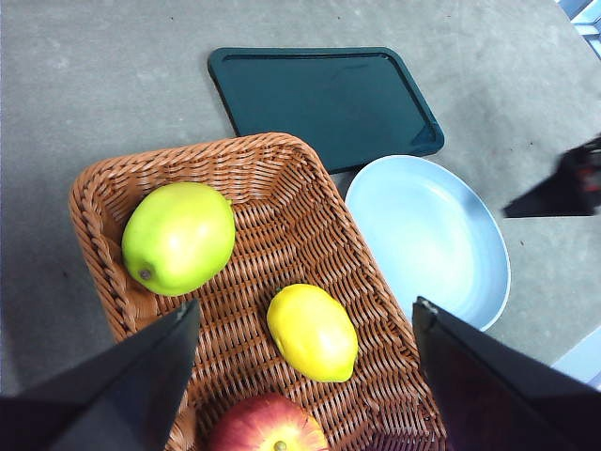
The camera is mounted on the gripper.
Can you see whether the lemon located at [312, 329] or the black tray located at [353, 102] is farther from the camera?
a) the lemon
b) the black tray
b)
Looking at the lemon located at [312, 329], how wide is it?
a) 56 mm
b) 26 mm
a)
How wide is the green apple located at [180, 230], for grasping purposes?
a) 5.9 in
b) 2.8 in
b)
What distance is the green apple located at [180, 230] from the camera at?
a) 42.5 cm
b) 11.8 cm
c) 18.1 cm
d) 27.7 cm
d)
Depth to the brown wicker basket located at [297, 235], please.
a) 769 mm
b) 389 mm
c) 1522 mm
b)
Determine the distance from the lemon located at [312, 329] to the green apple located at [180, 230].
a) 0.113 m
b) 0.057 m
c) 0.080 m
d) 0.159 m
a)
